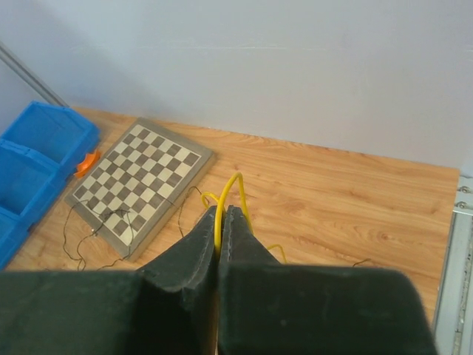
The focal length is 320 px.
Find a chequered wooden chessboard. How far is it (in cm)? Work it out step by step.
Location: (125, 196)
Endpoints: (97, 231), (181, 137)
Span in pixels = √((181 − 97)² + (231 − 137)²) = 126 px
Real span ≈ 28.2 cm
Depth = focal length × real span ÷ span in pixels = 320 × 28.2 ÷ 126 = 71.6 cm
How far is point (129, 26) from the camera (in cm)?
58.3
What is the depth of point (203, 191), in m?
0.680
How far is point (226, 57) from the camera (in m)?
0.543
